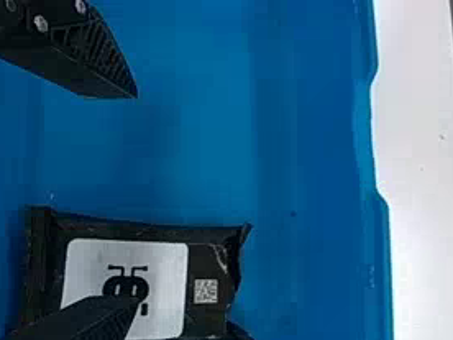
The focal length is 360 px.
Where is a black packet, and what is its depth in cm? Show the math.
Position in the image: (81, 245)
Edges: (25, 276), (234, 295)
Size in the image = √((234 − 25)² + (295 − 276)²) = 210 px
Actual size ≈ 11.9 cm
Depth = focal length × actual size / size in the image = 360 × 11.9 / 210 = 20.4 cm
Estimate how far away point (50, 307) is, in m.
0.198
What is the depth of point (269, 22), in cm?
29.0
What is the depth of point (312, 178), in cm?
26.8
